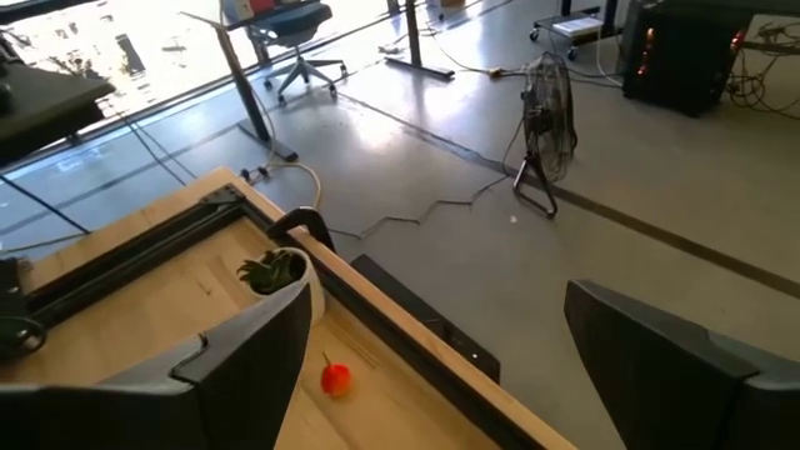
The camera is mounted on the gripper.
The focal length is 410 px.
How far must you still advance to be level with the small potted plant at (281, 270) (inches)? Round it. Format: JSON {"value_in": 12}
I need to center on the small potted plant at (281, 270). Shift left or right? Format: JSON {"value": "left"}
